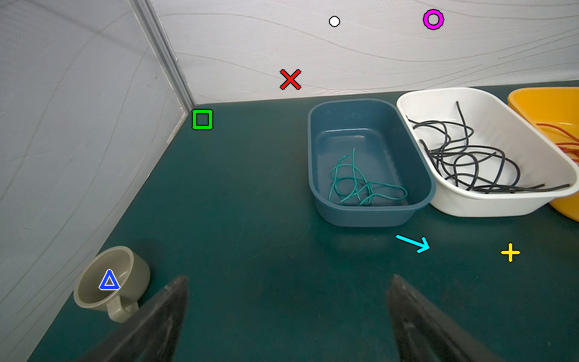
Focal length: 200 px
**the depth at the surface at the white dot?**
Approximately 45.7 centimeters

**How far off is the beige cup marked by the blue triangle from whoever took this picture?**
Approximately 27.5 centimeters

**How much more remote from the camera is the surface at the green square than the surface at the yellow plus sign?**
Approximately 30.0 centimeters

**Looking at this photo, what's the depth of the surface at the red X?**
Approximately 55.7 centimeters

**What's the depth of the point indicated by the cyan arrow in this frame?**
Approximately 27.4 centimeters

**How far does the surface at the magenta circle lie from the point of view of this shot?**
Approximately 44.0 centimeters

